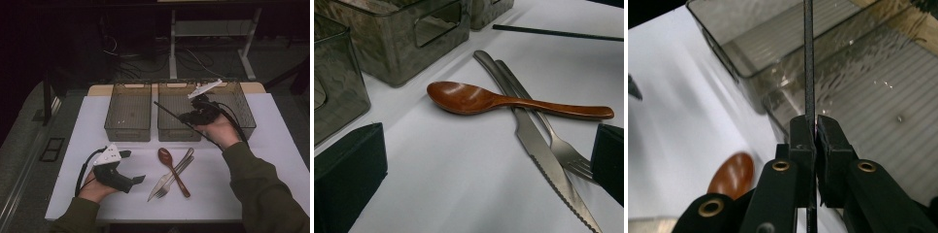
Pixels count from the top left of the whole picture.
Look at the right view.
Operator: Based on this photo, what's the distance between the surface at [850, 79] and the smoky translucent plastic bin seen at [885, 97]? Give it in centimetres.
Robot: 4.8 centimetres.
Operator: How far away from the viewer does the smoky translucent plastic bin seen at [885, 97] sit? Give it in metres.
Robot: 0.254 metres.
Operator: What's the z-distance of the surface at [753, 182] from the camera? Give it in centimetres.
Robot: 22.4 centimetres.
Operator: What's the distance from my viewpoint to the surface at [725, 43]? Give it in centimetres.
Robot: 33.9 centimetres.
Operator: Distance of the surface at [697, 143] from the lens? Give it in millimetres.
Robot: 258 millimetres.
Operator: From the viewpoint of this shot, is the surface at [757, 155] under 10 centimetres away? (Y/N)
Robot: N.
